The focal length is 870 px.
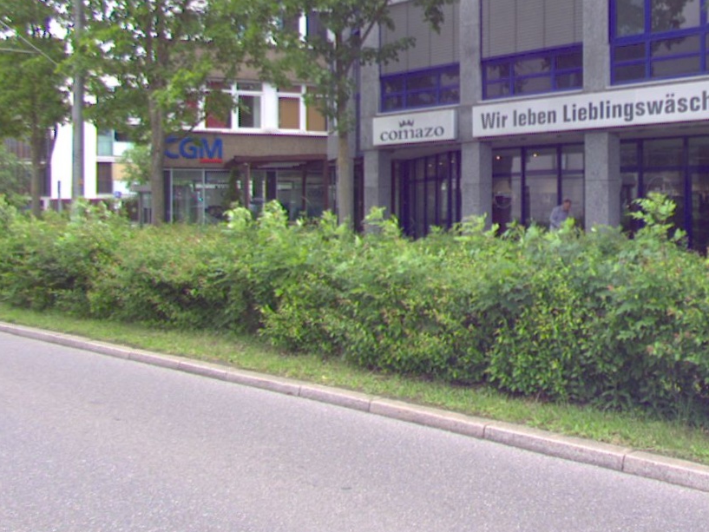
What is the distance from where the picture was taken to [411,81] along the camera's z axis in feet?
72.3

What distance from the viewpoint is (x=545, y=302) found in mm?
6290

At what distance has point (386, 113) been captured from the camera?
2305cm

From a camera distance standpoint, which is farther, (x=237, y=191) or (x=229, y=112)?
(x=237, y=191)

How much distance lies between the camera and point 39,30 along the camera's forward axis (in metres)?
29.9

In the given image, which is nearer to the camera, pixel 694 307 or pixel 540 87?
pixel 694 307

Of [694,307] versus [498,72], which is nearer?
[694,307]

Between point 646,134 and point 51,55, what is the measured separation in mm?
18484

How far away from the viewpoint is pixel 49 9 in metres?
27.5

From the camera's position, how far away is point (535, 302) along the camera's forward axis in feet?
20.9

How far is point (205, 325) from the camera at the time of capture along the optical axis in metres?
10.6

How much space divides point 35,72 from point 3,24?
3.55 meters

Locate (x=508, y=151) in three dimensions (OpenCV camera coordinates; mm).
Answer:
(4193, -3014, 23104)

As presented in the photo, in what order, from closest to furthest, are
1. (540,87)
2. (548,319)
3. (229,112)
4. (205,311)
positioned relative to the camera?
(548,319)
(205,311)
(540,87)
(229,112)

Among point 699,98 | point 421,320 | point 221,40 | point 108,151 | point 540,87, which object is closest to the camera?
point 421,320

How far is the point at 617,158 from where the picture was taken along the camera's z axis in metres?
17.5

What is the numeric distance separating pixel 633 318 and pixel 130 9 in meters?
20.0

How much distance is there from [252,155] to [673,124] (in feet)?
67.8

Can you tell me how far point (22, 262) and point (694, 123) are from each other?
11687mm

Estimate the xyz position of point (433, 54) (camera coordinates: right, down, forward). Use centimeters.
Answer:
(196, -514, 2140)

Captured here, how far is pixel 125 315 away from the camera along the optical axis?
11.4 metres

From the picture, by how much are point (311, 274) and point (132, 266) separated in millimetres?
3326

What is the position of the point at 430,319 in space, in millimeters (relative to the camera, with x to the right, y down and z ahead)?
(667, 447, 7466)
